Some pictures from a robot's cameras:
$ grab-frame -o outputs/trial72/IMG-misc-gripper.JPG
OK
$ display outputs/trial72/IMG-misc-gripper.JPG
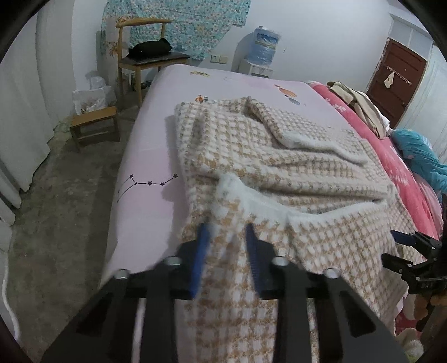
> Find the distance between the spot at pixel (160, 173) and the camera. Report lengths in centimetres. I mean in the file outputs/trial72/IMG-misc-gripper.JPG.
18.4 centimetres.
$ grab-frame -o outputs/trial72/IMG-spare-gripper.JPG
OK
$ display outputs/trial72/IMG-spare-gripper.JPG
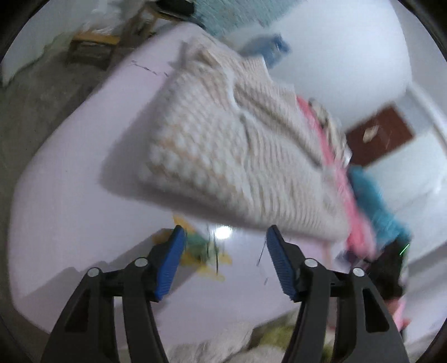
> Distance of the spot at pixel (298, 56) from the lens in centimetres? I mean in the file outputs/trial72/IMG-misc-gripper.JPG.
127.9 centimetres.
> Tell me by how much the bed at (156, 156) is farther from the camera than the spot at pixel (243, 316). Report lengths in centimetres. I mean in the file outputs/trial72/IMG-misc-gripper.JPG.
9.9 centimetres.
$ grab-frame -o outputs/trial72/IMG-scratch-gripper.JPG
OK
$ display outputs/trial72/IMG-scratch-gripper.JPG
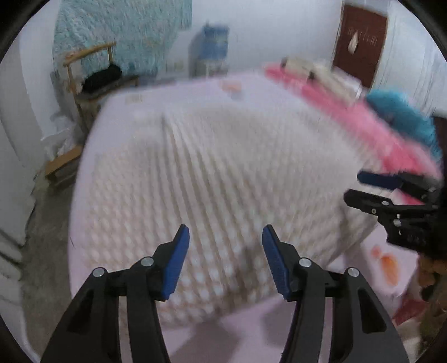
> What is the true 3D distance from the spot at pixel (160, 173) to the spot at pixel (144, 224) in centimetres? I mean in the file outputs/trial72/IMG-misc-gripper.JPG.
6.3 centimetres.
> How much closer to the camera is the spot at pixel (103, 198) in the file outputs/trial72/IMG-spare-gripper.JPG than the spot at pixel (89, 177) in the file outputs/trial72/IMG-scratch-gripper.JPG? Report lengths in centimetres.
12.3 centimetres.
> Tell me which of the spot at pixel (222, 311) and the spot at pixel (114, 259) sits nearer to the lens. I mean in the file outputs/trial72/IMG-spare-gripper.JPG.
The spot at pixel (114, 259).
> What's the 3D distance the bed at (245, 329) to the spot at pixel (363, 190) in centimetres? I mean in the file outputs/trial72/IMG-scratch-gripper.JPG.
24.0 centimetres.
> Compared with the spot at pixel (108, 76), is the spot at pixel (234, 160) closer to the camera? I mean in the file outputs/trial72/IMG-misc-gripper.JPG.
Yes.
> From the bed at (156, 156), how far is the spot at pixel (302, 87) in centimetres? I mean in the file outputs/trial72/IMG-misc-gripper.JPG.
62.8 centimetres.
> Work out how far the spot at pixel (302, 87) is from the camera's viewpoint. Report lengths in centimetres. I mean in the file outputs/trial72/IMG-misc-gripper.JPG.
54.1 centimetres.
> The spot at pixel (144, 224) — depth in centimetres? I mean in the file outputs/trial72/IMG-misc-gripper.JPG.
14.6 centimetres.
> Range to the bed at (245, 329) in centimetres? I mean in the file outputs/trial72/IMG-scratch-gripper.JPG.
12.0 centimetres.
